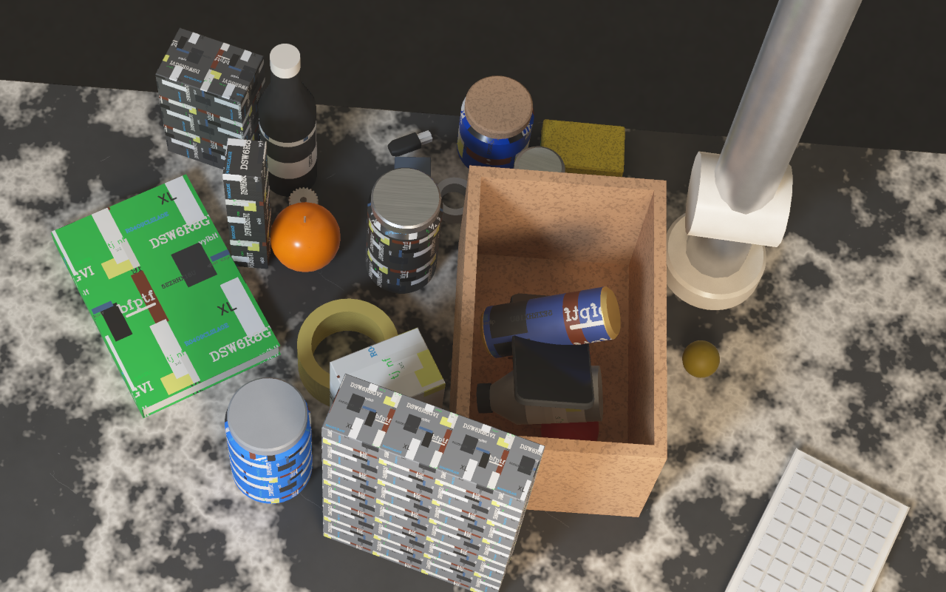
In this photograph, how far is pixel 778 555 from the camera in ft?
5.774

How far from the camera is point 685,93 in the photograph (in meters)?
2.882

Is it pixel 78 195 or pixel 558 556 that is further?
pixel 78 195

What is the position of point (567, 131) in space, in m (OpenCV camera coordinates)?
(0.106, -0.184, 1.947)

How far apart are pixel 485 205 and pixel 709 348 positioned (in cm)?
28.1

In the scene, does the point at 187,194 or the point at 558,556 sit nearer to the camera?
the point at 558,556

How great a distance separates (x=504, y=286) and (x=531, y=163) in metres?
0.153

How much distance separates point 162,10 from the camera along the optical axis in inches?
113.33

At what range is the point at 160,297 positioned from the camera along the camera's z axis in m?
1.829

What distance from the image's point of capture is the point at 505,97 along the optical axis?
188.1 centimetres

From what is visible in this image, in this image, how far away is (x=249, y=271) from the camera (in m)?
1.875

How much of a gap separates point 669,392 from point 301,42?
4.094 feet

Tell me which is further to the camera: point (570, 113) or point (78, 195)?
point (570, 113)

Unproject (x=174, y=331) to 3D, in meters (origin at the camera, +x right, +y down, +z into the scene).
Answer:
(-0.311, 0.037, 1.813)

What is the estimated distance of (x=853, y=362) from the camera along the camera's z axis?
1.880m

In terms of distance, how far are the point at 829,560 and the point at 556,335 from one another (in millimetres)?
362

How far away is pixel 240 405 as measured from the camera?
165.0 cm
